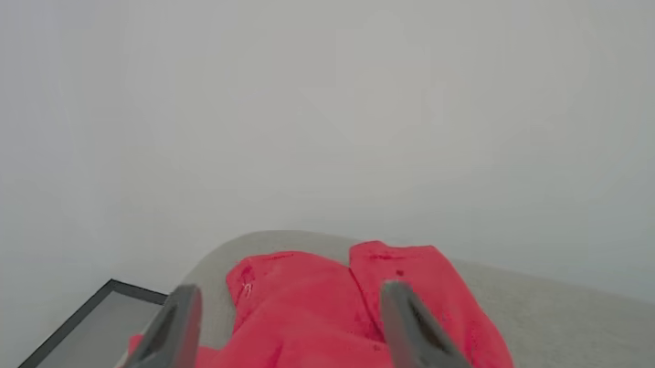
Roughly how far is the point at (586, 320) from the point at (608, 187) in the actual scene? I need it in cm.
~20.3 centimetres
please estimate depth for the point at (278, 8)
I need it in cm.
~52.6 centimetres
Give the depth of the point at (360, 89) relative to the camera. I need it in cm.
~54.0 centimetres
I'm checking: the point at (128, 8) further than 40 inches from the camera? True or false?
false
